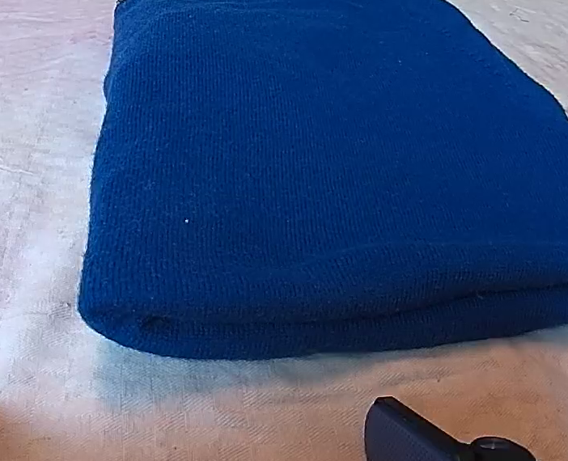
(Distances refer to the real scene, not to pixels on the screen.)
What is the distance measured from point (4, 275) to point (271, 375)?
0.303 feet

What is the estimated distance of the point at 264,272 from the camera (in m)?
0.158

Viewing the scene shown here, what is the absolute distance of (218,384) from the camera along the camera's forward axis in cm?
15.9

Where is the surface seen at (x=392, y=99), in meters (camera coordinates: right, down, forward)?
(0.046, -0.054, 0.246)

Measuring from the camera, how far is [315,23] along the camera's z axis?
11.47 inches

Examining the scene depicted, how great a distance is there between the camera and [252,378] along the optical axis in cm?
16.2

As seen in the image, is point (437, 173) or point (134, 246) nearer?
point (134, 246)

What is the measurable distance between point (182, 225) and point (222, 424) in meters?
0.056

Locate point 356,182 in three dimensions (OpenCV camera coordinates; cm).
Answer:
(2.4, -1.6, 19.7)

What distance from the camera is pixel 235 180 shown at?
18.8cm

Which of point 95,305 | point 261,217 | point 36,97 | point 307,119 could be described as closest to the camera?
point 95,305

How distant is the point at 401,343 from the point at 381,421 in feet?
0.133

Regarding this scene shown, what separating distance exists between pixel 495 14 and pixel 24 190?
1.371 ft

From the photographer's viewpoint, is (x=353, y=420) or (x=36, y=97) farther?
(x=36, y=97)

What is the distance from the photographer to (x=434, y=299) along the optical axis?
0.551ft

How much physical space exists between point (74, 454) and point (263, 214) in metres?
0.085

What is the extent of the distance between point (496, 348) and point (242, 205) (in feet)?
0.296

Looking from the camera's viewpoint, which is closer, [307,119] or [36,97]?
[307,119]

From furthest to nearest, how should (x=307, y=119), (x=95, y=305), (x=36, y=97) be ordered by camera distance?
(x=36, y=97) > (x=307, y=119) > (x=95, y=305)

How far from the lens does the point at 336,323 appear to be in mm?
167

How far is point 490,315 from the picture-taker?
17.8cm

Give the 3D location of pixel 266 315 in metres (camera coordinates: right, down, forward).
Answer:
(-0.004, 0.021, 0.153)

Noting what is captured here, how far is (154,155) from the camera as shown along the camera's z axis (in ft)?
0.637
